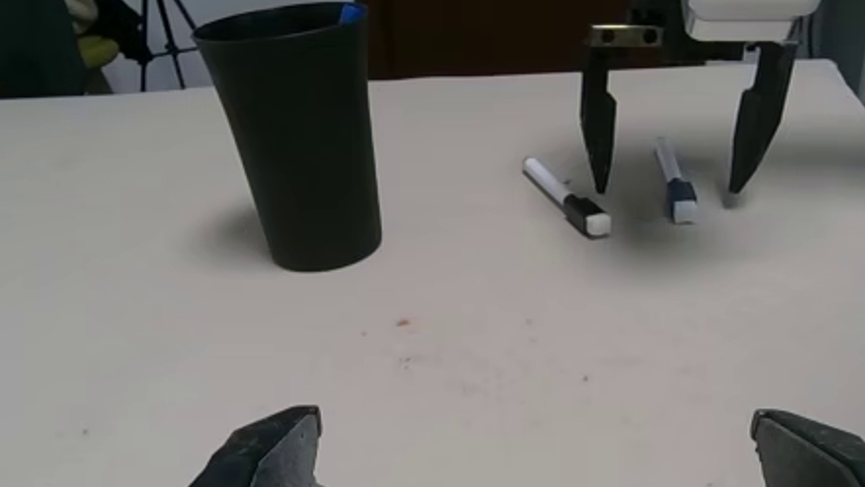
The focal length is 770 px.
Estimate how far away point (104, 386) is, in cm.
31.8
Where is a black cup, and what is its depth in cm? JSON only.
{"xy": [286, 67], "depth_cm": 32.3}
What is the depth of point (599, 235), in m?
0.390
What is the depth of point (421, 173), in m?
0.491
